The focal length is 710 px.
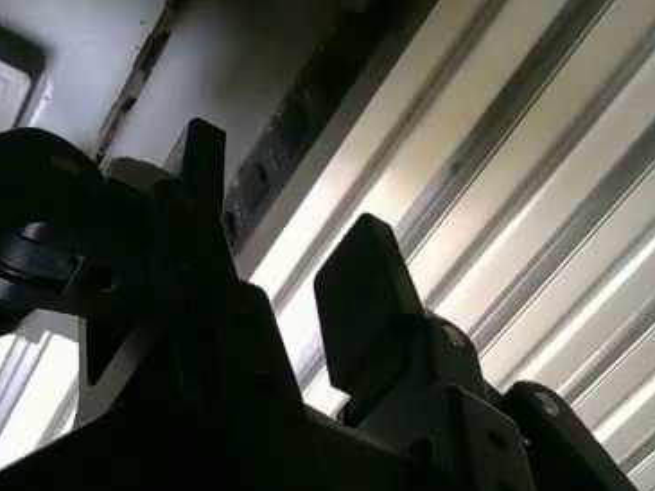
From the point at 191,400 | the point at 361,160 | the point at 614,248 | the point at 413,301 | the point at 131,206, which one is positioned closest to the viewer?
the point at 191,400

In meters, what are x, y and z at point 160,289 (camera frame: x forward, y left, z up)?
(0.095, 0.023, -0.006)

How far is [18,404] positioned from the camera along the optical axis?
221mm

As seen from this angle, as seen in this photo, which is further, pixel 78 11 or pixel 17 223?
pixel 78 11

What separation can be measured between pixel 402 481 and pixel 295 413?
1.8 centimetres

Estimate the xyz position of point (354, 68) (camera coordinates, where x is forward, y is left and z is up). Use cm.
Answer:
(16.2, -0.6, 4.0)

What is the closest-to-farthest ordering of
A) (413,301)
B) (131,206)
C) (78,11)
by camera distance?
(131,206) < (413,301) < (78,11)

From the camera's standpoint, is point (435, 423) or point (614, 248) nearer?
point (435, 423)

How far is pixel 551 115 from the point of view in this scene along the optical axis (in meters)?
0.19

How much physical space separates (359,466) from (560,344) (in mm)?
159

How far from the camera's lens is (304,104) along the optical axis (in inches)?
6.62

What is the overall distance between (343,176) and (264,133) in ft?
0.09

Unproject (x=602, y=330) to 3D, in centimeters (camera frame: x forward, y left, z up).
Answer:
(22.7, -8.3, -2.6)

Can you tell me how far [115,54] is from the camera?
0.16 metres

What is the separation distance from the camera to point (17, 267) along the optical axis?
9.3 centimetres

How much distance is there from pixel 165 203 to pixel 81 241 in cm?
1.5

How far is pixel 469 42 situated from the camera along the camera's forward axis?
17.6 cm

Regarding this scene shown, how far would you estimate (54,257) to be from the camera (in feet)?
0.31

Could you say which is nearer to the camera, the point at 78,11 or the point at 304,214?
the point at 78,11

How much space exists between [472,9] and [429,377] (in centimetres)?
10.1

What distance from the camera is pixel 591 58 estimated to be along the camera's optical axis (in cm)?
18.2

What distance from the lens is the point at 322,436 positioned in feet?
0.28

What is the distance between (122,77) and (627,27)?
0.403 feet
